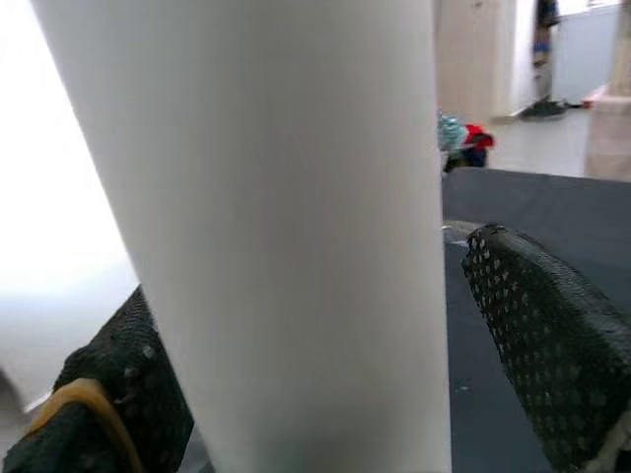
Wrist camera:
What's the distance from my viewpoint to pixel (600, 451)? Around 5.8 cm
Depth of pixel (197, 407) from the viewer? Around 6.5 cm
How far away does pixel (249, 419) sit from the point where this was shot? Around 6.1 cm
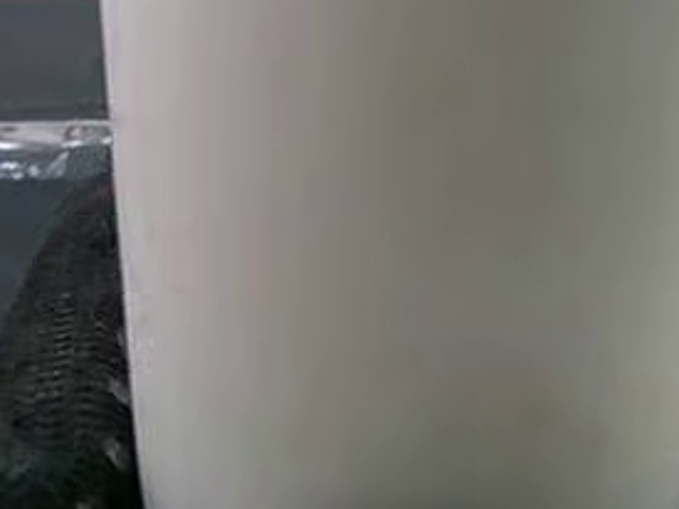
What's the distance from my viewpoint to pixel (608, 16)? Around 5.3 cm
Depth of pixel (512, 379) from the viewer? Around 5.4 cm
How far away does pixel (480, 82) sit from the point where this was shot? Around 5.3 cm
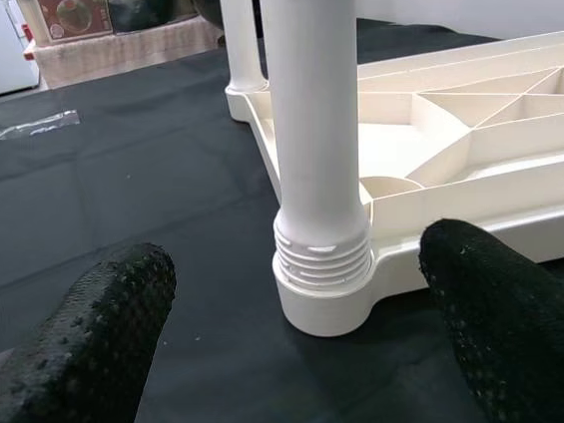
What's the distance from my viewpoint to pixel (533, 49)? Around 46.8 cm
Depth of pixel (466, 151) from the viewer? Around 31.7 cm
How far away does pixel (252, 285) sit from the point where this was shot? Around 25.6 cm
